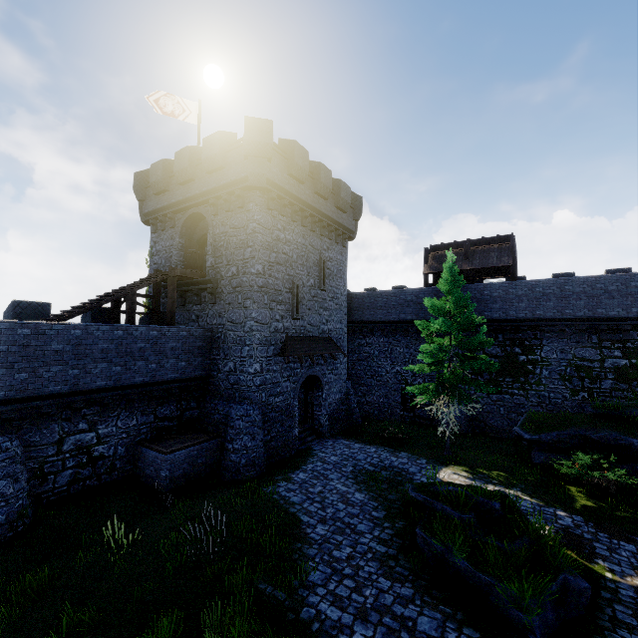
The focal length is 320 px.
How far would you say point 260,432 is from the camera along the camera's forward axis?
1523cm

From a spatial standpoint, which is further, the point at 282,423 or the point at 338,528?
the point at 282,423

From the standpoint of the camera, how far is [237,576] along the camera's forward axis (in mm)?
8062

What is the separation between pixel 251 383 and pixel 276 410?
7.42ft

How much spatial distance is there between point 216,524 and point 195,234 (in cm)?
1606

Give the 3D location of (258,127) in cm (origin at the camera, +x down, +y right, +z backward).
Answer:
(-927, -291, -1541)

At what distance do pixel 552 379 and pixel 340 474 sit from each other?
1550 cm

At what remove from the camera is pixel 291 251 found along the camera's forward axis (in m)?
18.3

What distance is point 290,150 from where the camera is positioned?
679 inches

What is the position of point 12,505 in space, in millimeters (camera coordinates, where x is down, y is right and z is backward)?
(5841, -9579, -9969)

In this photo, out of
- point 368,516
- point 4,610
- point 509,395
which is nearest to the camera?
point 4,610

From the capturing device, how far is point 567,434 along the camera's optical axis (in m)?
15.5

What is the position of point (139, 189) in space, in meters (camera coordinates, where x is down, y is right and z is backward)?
(-8.43, -11.75, -20.83)

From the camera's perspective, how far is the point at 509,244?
23.4m

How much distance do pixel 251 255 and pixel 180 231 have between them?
6428 millimetres

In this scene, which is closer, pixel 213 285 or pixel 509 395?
pixel 213 285

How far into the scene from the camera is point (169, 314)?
16359 millimetres

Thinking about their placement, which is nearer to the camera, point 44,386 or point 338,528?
point 338,528

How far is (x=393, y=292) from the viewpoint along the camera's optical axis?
26062 mm

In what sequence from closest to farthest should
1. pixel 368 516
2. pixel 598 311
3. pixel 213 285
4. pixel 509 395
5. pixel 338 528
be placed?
1. pixel 338 528
2. pixel 368 516
3. pixel 213 285
4. pixel 598 311
5. pixel 509 395

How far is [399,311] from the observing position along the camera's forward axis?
84.4ft

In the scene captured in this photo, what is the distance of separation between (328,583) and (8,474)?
10.4m

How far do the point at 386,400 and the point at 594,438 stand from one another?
13796mm
